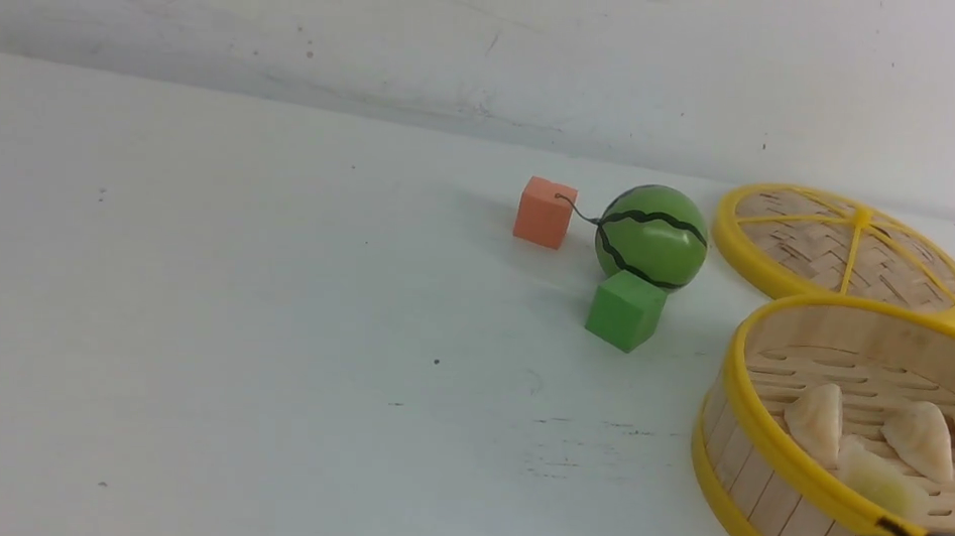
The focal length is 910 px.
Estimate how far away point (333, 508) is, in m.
0.421
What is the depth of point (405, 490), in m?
0.441
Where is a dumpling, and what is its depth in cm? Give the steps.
Position in the image: (915, 431)
Endpoints: (900, 411), (952, 469)
Apparent span = sqrt((952 - 900)^2 + (469 - 411)^2) = 78 px
Real span: about 4.3 cm
Depth = focal length * real span / apparent span = 910 * 4.3 / 78 = 50.2 cm
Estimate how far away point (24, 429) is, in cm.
41.6
